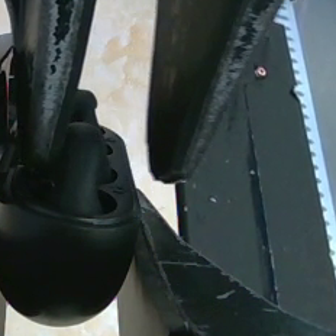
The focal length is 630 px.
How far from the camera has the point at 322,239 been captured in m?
0.477

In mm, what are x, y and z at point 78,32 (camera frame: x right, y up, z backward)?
(-13, 20, -90)

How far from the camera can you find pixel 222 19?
97mm

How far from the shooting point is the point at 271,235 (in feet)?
1.494

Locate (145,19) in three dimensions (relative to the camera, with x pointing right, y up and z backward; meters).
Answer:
(-0.018, 0.115, -0.483)

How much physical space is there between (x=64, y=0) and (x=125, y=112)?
1.159 feet

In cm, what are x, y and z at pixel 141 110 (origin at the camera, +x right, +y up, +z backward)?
(-2.0, 4.1, -44.7)

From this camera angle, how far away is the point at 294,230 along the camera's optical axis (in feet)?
1.530

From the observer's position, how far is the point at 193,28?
105mm

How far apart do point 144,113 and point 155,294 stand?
363 mm

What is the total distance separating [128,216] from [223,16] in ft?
0.116

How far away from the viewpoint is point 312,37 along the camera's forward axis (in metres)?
0.567

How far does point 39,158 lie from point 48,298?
0.022m

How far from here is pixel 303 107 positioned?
52.3 cm

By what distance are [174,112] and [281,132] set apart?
399 mm

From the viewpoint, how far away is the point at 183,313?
0.257 feet

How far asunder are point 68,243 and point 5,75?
0.103 ft

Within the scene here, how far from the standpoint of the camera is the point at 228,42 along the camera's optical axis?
98 mm
